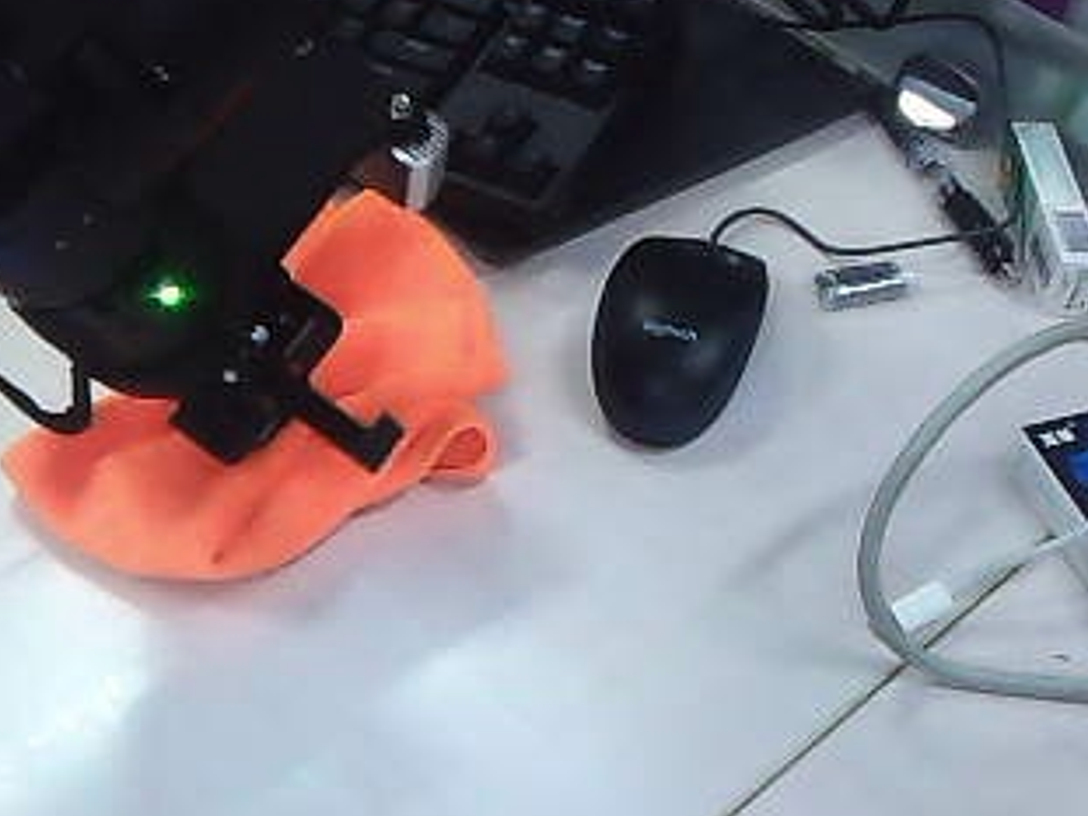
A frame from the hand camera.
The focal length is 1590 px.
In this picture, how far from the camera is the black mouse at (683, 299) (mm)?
I'd say 598 millimetres.
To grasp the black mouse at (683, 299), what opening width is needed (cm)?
5.9 centimetres, roughly.
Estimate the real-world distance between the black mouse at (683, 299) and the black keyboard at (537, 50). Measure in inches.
Straight line: 5.7 inches.
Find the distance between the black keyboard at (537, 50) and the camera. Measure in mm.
Its depth is about 667 millimetres.
